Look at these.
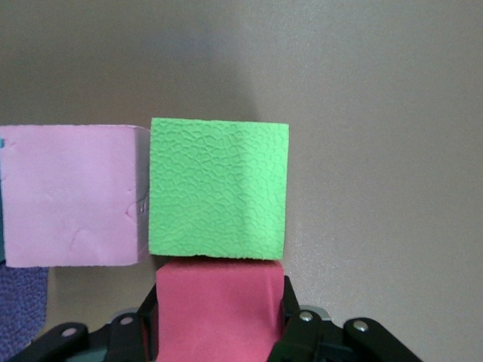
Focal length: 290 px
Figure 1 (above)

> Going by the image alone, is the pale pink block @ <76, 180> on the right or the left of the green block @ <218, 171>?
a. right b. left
b. left
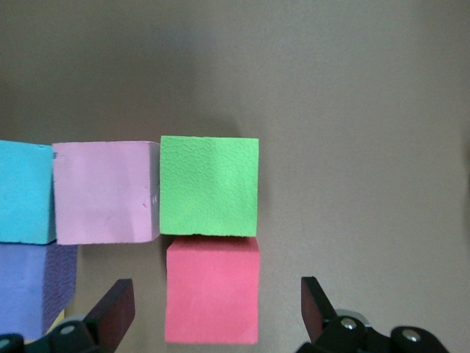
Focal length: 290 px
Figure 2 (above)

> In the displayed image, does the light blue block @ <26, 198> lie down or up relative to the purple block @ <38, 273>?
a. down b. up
b. up
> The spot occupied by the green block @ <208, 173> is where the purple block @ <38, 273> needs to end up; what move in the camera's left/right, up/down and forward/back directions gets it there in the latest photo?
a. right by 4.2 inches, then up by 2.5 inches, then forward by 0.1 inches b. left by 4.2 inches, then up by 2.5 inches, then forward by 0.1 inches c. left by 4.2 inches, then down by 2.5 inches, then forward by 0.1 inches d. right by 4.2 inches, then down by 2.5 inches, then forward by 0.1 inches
a. right by 4.2 inches, then up by 2.5 inches, then forward by 0.1 inches
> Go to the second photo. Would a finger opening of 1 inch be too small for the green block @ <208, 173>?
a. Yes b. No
a. Yes
